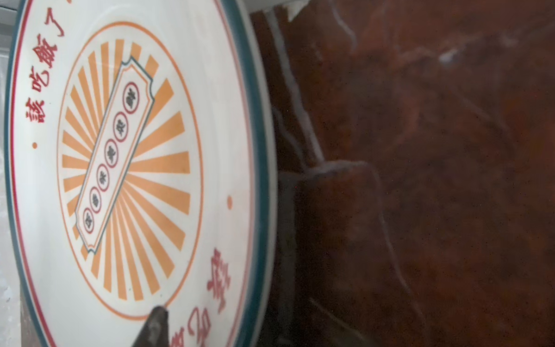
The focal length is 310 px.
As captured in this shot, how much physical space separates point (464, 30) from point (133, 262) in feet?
0.406

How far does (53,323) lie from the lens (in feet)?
0.469

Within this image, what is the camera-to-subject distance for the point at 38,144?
0.155m

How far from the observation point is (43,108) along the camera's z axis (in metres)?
0.150

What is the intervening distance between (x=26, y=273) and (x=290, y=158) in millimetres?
168

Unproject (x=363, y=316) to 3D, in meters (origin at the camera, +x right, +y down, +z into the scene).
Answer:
(0.020, 0.032, 0.086)

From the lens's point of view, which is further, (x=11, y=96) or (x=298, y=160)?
(x=11, y=96)

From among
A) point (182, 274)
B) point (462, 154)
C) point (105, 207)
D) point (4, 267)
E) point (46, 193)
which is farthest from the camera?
point (4, 267)

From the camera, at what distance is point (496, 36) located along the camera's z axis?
0.069 meters

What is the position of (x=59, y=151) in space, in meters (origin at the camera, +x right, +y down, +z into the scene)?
(-0.121, -0.011, 0.153)

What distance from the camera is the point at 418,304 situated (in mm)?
80

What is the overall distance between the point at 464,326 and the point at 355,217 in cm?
2.7

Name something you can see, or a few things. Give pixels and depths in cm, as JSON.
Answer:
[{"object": "white sunburst plate", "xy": [130, 151], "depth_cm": 11.9}]

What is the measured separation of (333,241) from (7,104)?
19.0cm

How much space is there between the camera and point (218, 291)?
8.1 cm

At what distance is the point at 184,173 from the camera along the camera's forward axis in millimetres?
100

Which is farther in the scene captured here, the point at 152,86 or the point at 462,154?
the point at 152,86

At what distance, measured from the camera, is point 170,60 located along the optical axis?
0.320ft
